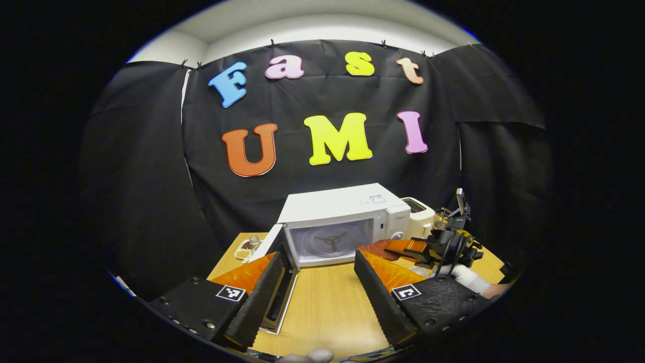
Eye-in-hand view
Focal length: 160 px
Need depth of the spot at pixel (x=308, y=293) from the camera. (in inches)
15.0 inches or so.
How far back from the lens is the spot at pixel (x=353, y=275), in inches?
Looks like 17.4 inches.
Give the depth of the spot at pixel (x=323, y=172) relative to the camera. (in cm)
Approximately 83.2 centimeters.
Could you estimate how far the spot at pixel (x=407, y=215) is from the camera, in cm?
I'd estimate 41.6 centimeters.
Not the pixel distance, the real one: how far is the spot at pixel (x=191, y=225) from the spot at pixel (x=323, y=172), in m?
That's roughly 0.818 meters.
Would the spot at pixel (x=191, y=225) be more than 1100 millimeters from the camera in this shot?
no
